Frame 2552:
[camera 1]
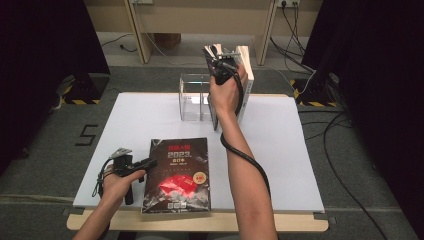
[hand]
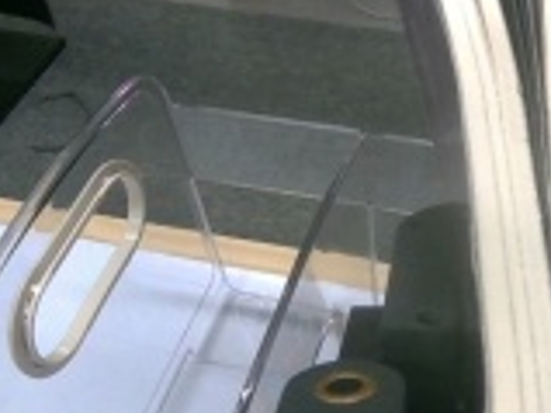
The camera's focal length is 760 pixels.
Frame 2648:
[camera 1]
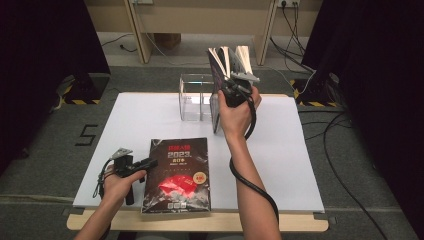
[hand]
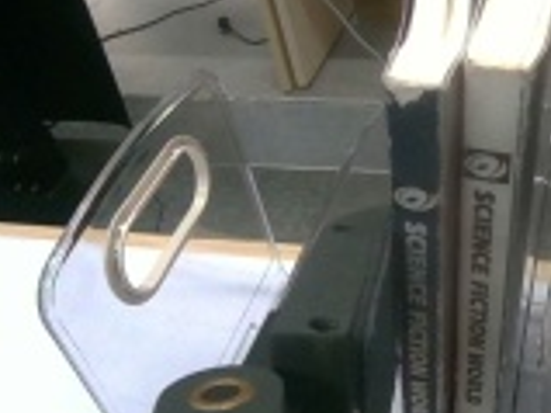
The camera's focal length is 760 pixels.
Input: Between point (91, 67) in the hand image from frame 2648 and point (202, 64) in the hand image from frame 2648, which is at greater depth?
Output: Point (202, 64) in the hand image from frame 2648.
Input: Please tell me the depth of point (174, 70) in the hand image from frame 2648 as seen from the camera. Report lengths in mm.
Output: 2030 mm.
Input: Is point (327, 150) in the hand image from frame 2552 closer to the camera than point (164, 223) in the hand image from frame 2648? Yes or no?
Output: Yes.
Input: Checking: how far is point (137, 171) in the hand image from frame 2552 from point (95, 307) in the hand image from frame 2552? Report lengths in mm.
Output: 51 mm.
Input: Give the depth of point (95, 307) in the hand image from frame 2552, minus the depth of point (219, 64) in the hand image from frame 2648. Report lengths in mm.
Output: -1715 mm.
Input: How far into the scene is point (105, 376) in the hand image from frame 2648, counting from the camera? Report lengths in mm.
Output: 304 mm.
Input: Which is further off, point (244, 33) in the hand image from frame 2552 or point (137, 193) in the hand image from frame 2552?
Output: Point (244, 33) in the hand image from frame 2552.
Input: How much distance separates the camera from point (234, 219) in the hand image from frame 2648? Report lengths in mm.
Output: 402 mm.
